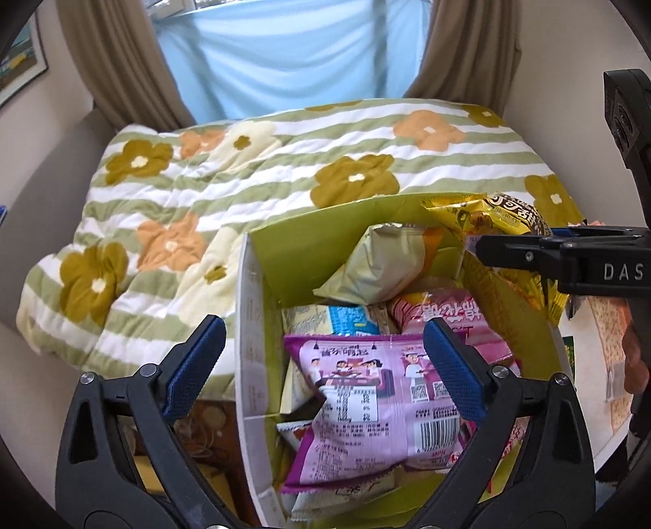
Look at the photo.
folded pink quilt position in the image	no folded pink quilt in view
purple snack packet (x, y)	(365, 407)
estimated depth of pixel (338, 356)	16.0 cm
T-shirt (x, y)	not visible
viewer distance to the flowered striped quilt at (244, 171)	76.7 cm
